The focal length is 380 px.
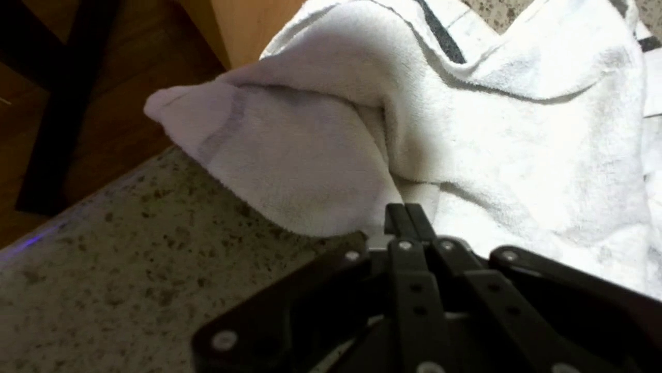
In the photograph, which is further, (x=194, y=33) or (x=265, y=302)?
(x=194, y=33)

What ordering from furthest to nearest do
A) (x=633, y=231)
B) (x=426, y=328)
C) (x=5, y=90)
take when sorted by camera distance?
(x=5, y=90) > (x=633, y=231) > (x=426, y=328)

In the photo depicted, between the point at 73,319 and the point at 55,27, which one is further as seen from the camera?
the point at 55,27

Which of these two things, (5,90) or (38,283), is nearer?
(38,283)

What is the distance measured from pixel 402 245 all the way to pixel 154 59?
112.6 centimetres

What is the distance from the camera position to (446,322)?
0.088 m

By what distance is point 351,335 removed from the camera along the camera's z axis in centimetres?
11.9

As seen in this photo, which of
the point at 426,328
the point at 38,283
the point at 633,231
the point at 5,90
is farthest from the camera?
the point at 5,90

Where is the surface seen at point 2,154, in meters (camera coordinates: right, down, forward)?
(-0.813, -0.081, 0.932)

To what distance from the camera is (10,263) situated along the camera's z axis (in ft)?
0.611

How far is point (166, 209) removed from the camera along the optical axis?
0.684 ft

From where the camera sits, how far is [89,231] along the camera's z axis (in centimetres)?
19.7

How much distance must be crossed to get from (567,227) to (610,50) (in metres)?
0.131

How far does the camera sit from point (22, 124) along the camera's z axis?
94.6 centimetres

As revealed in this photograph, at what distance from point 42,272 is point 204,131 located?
10.8 cm

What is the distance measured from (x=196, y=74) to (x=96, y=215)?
980 mm

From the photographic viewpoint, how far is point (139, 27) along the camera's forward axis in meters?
1.050

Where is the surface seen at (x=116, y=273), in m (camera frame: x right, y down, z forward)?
(-0.115, 0.046, 0.200)

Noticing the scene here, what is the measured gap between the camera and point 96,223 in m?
0.198

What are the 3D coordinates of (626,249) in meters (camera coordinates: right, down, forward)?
(0.211, 0.045, 0.275)

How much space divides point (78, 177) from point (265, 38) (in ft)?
2.284

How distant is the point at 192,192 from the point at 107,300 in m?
0.069

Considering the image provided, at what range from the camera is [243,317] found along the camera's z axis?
0.093 meters
